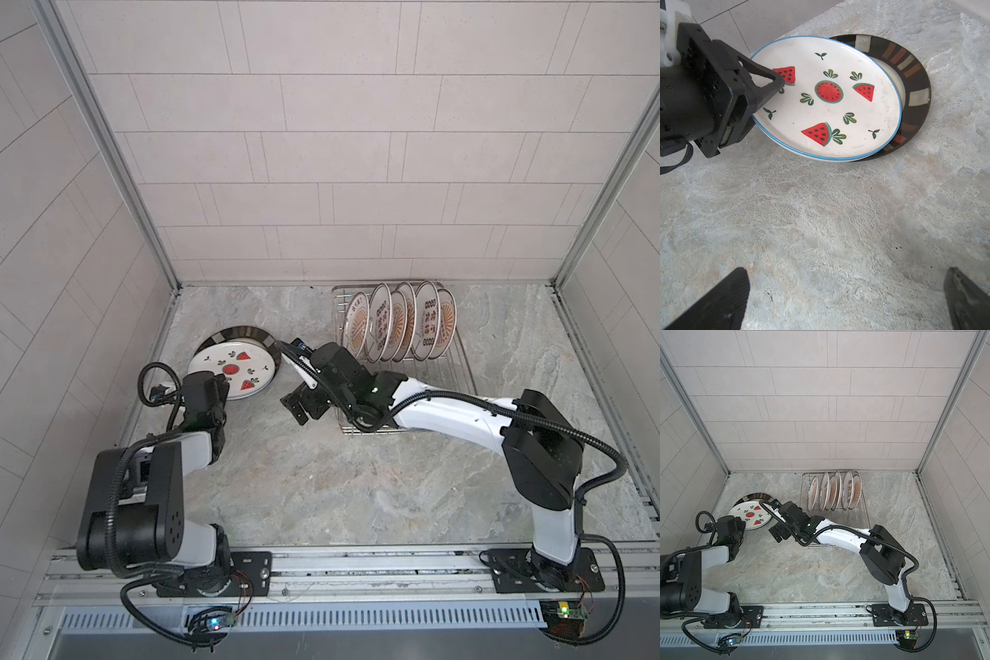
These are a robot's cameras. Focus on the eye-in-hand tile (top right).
Operator: What's the lateral misalignment of the dark striped plate at (915, 74) relative to the jaws?
a: 5 inches to the left
b: 5 inches to the right
Robot: b
Operator: Estimate how much forward motion is left before the fingertips come level with the dark striped plate at (915, 74).
a: 5 inches
b: 10 inches
c: 2 inches
Robot: b
Operator: Gripper vs the dark striped plate at (915, 74) in the camera picture: move up or move down to point straight at it?
a: down
b: up
Robot: b
